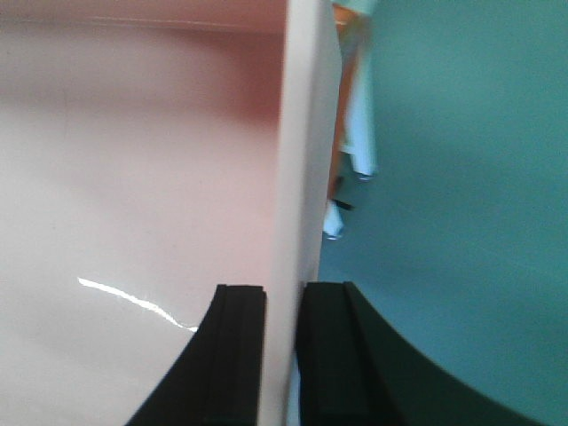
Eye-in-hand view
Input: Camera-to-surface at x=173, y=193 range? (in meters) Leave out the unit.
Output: 0.177
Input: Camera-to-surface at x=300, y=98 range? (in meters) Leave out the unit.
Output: 0.105
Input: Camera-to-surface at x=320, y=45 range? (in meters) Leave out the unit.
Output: 0.112
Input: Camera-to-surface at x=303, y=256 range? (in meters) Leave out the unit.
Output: 0.116
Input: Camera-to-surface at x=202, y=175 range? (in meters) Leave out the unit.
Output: 0.178
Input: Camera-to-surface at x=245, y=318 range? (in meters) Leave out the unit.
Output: 0.095
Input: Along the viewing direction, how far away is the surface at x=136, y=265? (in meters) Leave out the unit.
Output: 0.181
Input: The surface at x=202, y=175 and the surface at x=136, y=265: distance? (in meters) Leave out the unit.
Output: 0.046
